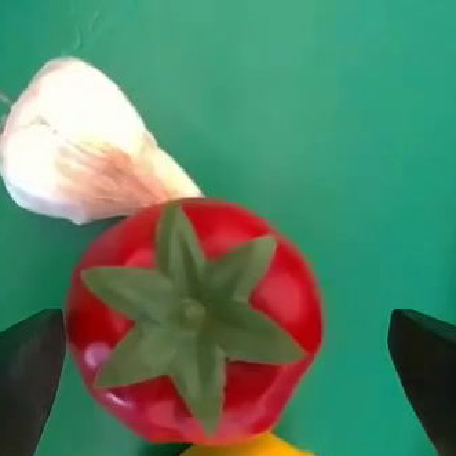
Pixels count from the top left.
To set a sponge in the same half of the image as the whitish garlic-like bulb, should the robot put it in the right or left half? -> left
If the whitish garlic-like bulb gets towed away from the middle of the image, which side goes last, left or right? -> right
